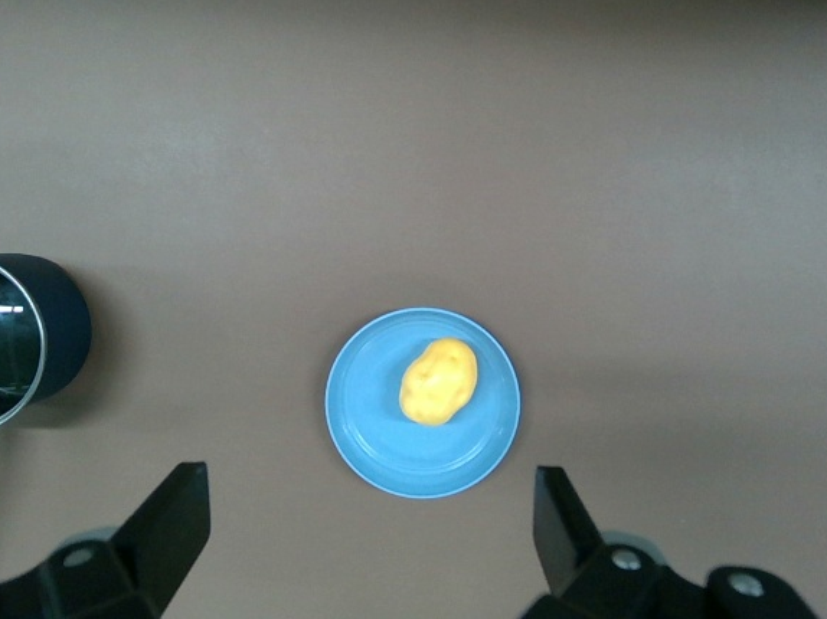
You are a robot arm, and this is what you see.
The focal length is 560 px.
Horizontal move in the image needed to bring the pot @ (58, 324) to the potato: right.
Carrying the plate @ (382, 451) to the pot @ (58, 324) means a horizontal move to the left in the frame.
Toward the plate @ (382, 451), the pot @ (58, 324) must move in the image in this vertical direction: down.
